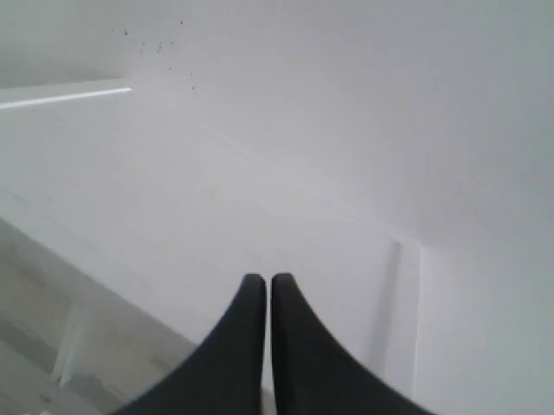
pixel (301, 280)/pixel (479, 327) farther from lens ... Pixel (479, 327).
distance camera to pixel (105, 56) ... 17.3 inches.
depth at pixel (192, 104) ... 16.7 inches.
